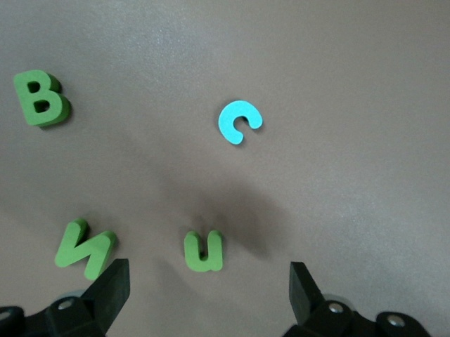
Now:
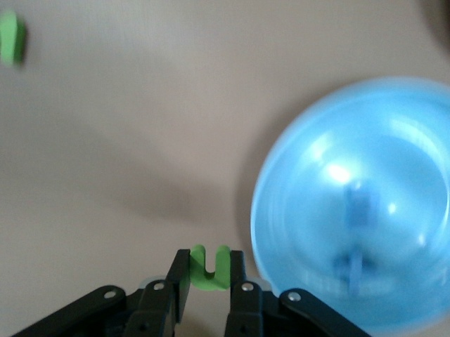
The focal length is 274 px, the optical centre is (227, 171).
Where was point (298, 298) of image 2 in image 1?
on the gripper
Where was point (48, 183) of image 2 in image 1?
out of view
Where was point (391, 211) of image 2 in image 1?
out of view
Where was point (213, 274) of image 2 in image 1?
moved
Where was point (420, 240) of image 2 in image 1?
out of view
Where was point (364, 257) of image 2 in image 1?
out of view
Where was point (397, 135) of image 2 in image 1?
out of view
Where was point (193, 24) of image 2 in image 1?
[302, 243]
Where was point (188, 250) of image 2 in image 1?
on the gripper
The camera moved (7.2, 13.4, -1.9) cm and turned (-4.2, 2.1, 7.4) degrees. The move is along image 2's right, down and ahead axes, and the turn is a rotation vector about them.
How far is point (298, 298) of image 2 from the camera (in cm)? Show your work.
Match in image 1: it moves with the camera, so can't triangulate
Depth ≈ 10.8 cm
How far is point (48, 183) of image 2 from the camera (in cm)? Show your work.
Match in image 1: out of view, so can't triangulate
Depth ≈ 21.6 cm
